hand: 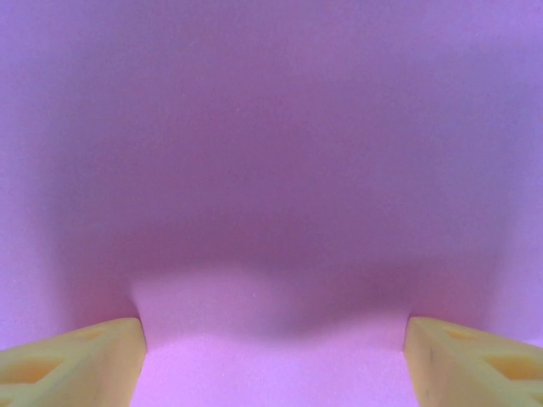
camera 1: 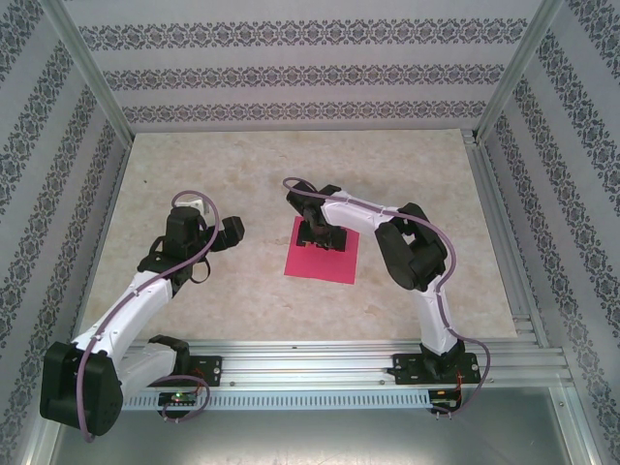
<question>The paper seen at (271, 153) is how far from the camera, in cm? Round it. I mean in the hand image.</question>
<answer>8</answer>
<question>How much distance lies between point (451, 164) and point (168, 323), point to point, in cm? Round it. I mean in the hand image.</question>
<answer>8</answer>
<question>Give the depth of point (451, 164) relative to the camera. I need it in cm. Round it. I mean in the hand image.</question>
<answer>8</answer>
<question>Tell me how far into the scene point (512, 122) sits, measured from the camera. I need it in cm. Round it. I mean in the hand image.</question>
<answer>8</answer>
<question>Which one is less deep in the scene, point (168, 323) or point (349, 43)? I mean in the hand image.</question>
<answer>point (349, 43)</answer>
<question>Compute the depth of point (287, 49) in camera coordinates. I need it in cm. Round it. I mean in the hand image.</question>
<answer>7</answer>
